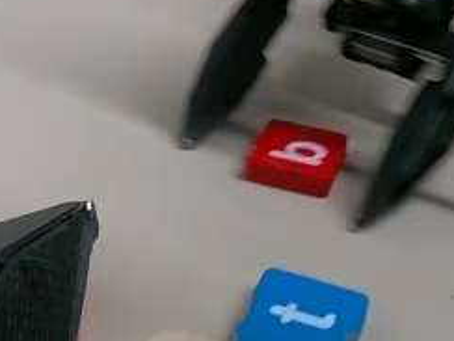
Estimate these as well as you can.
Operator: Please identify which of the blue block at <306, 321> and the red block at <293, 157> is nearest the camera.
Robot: The blue block.
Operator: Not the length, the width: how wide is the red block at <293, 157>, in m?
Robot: ~0.031 m.
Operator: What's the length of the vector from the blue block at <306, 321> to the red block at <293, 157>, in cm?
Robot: ~7.5 cm.
